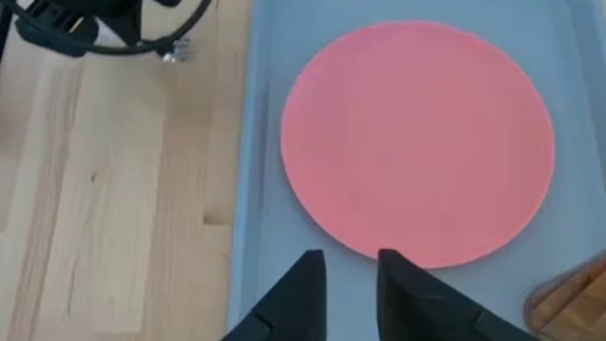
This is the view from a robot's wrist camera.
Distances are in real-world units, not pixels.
The point at column 579, row 94 and the point at column 92, row 334 sit about 51.3 cm from each other.
The estimated depth of the point at column 477, row 75 from the camera is 46.6 cm.
Along the camera's viewing axis, the point at column 121, row 334 is 39.4 cm out.
Measured from the camera, the point at column 259, row 262 is 41.1 cm away.
The straight-line distance between the point at column 543, row 7 and the point at column 121, row 334 is 53.2 cm.
The vector from the point at column 259, row 262 to the point at column 517, row 262 has a length of 22.8 cm.
